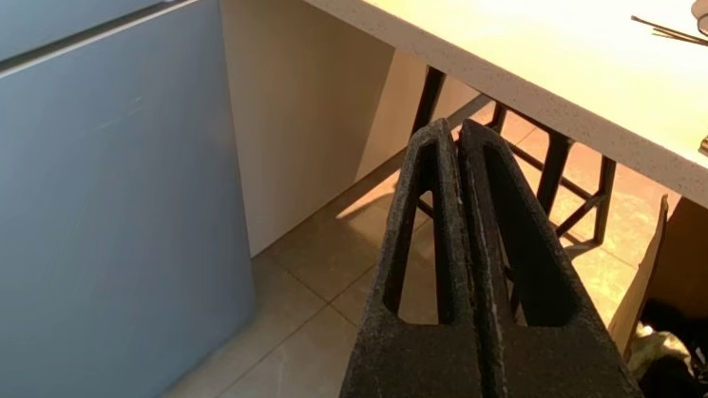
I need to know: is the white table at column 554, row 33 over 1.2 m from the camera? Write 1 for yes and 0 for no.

0

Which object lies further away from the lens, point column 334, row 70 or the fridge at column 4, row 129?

point column 334, row 70

